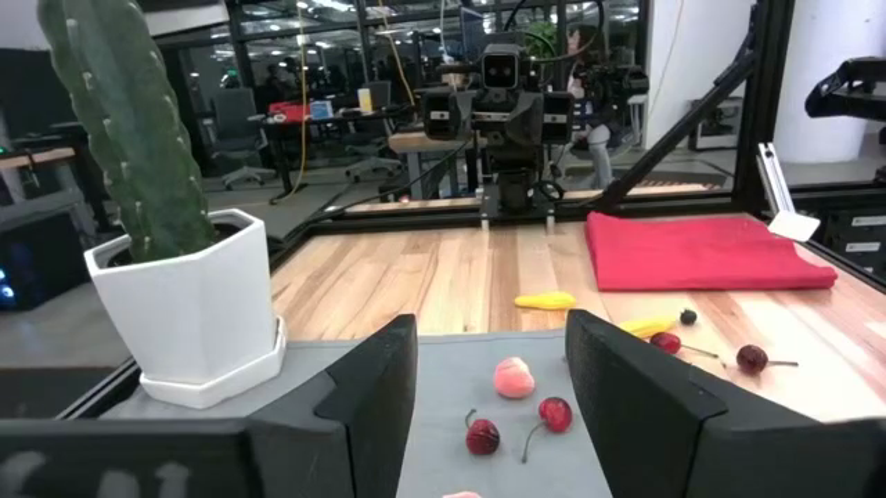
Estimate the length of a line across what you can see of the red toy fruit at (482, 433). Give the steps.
Physical size ≈ 2.3 cm
Edge pixels: (482, 419), (482, 454)
Apparent size = 454 - 419 = 35 px
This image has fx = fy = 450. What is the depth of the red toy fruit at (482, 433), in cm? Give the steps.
Distance from the camera = focal length · physical size / apparent size = 450 · 2.3 / 35 = 29.6 cm
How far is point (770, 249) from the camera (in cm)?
54.9
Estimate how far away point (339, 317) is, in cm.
51.5
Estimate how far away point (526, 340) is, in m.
0.435
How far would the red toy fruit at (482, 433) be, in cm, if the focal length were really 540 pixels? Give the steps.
Distance from the camera = focal length · physical size / apparent size = 540 · 2.3 / 35 = 35.5 cm
